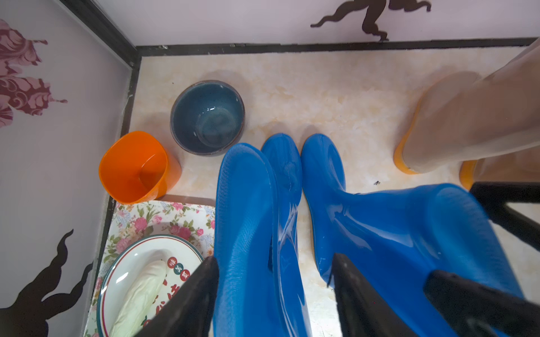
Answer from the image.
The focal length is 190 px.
Input: With respect to the flowered tray near [139, 220], does the grey-blue bowl near [207, 113] appear down or up in the frame? Format: JSON
Output: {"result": "up"}
Input: Which way must the flowered tray near [139, 220] move to be centred horizontally in the photo, right or left? Format: JSON
Output: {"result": "right"}
Input: Looking at this photo, which direction (right or left) should the gripper shift to line up with the grey-blue bowl near [207, 113]? Format: JSON
Output: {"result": "left"}
